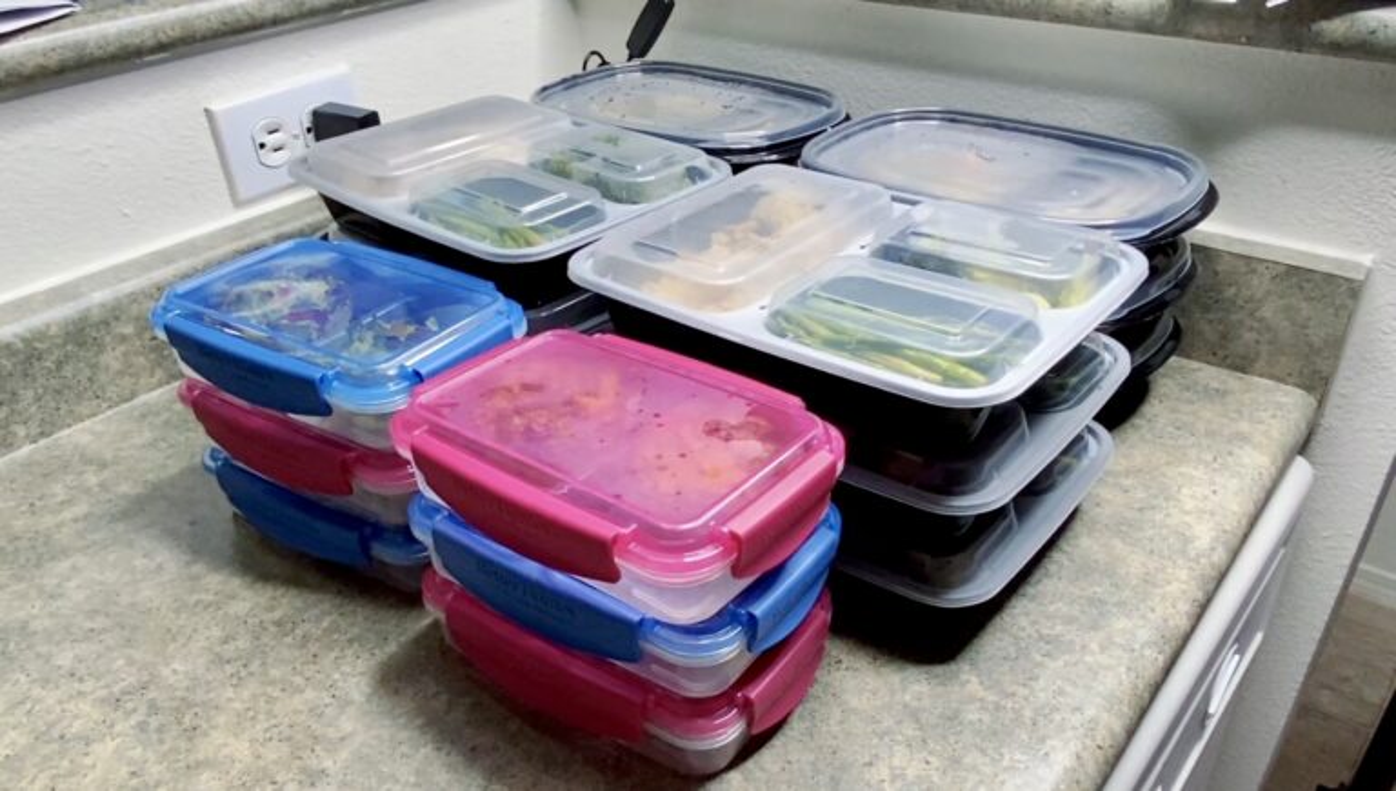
From one end to the other, the meal prep container at (871, 302) is roughly 0.255 meters.
The longest visible dimension of the rounded square lid at (1017, 168) is 0.230 meters.
Checking the black plastic container at (811, 384) against the rounded square lid at (1017, 168), the one with less depth is the black plastic container.
